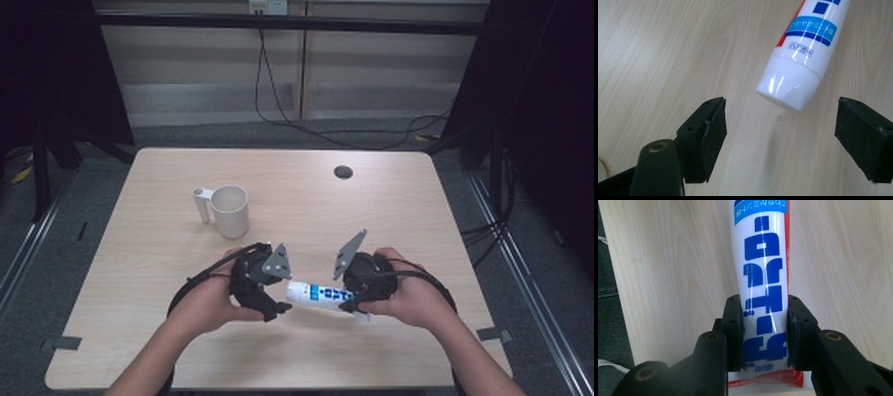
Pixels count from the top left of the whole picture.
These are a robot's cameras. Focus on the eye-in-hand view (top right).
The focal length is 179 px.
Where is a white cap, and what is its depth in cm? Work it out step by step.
Position in the image: (789, 85)
Opposite edges: (764, 71), (812, 96)
Size in the image = √((812 - 764)² + (96 - 71)²) = 54 px
Actual size ≈ 3.4 cm
Distance from the camera = focal length · actual size / size in the image = 179 · 3.4 / 54 = 11.3 cm
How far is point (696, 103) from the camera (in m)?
0.199
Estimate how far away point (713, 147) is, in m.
0.083
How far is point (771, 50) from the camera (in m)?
0.205
